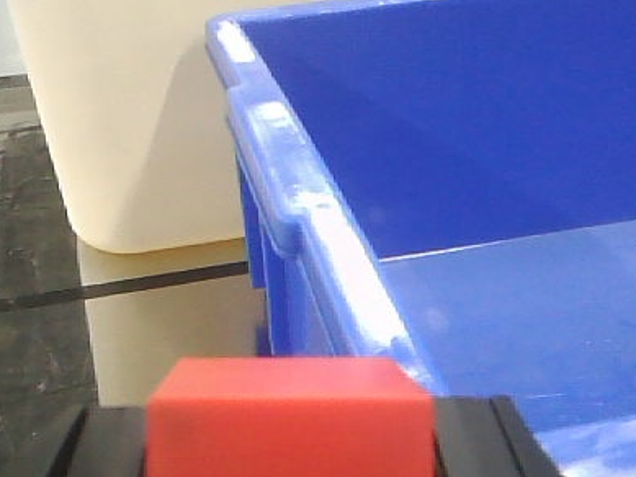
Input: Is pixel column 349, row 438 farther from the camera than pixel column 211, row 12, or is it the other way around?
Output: pixel column 211, row 12
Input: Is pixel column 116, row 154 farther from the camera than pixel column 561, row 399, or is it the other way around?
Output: pixel column 116, row 154
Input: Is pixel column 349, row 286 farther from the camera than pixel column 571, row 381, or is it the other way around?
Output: pixel column 571, row 381
